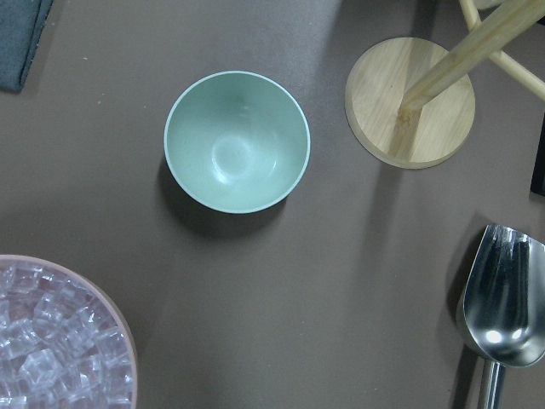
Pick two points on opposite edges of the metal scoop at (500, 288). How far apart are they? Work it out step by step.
True size ≈ 16.3 cm
Edges: (500, 226), (500, 387)
Size in the image = 387 − 226 = 161 px
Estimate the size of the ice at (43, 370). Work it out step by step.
True size ≈ 3.1 cm
Edges: (28, 354), (54, 382)
Size in the image = √((54 − 28)² + (382 − 354)²) = 38 px
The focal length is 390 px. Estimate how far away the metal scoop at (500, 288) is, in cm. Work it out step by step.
Distance = focal length × true size / size in the image = 390 × 16.3 / 161 = 39.5 cm
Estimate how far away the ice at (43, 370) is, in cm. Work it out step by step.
Distance = focal length × true size / size in the image = 390 × 3.1 / 38 = 31.8 cm
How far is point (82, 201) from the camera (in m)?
0.394
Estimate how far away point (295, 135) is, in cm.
38.4
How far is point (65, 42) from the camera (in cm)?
41.2
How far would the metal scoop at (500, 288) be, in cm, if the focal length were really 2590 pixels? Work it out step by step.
Distance = focal length × true size / size in the image = 2590 × 16.3 / 161 = 262.2 cm
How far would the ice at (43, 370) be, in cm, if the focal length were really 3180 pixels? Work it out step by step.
Distance = focal length × true size / size in the image = 3180 × 3.1 / 38 = 259.4 cm
